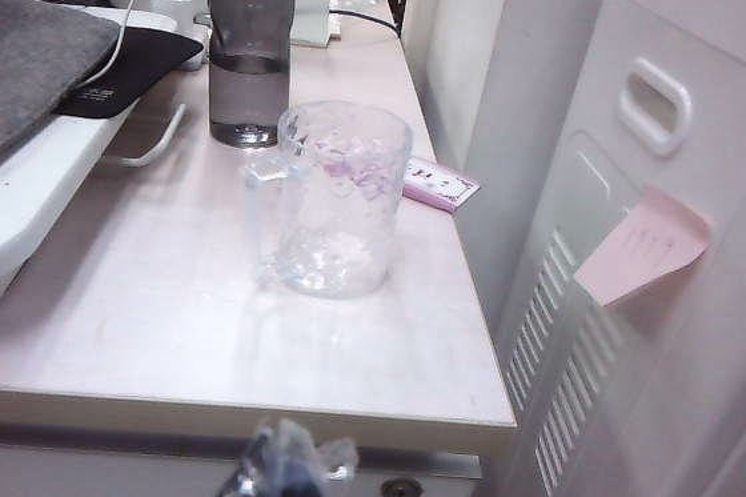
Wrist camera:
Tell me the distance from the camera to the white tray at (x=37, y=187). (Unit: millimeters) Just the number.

344

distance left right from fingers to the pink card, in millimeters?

right 95

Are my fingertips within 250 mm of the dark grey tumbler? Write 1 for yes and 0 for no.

0

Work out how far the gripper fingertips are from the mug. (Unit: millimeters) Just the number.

255

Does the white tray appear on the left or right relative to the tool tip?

left

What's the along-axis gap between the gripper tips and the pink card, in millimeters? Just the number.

372

